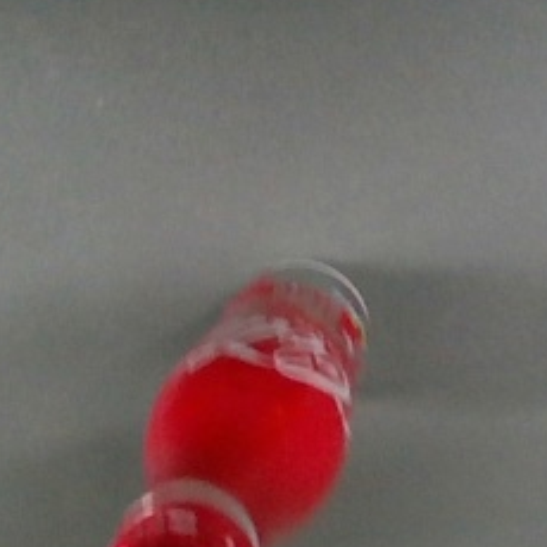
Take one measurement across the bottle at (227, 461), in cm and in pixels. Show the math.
True span ≈ 4.5 cm
Opposite edges: (146, 435), (326, 494)
Span in the image = sqrt((326 - 146)^2 + (494 - 435)^2) = 189 px
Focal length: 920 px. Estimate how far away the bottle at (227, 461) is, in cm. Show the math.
Depth = focal length * true span / span in the image = 920 * 4.5 / 189 = 21.9 cm
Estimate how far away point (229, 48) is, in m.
0.315
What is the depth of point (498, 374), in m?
0.327
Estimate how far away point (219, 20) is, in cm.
31.4
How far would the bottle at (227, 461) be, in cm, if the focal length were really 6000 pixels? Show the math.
Depth = focal length * true span / span in the image = 6000 * 4.5 / 189 = 142.9 cm
